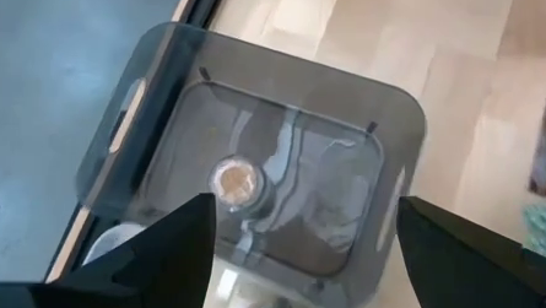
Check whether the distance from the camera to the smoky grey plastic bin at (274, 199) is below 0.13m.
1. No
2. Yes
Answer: 1. No
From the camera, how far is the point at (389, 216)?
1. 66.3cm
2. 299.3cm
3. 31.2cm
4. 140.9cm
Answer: 3. 31.2cm
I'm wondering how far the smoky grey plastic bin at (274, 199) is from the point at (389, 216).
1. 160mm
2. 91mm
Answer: 2. 91mm
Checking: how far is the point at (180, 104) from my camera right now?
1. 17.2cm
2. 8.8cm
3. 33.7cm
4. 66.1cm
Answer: 3. 33.7cm
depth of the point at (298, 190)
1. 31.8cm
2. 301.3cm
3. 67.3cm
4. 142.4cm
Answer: 1. 31.8cm
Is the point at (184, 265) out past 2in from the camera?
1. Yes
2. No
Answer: 1. Yes
